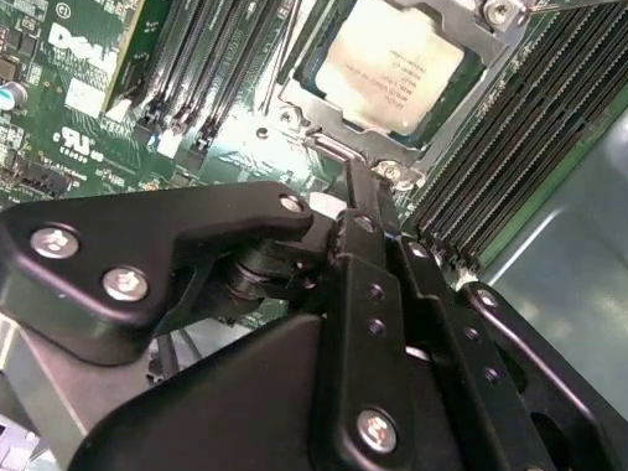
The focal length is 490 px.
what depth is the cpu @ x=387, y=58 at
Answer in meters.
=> 0.172
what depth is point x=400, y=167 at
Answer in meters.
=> 0.198
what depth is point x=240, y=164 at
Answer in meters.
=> 0.204
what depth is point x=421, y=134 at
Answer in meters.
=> 0.190
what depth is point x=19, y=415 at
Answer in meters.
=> 0.078
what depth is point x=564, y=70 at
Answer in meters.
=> 0.179
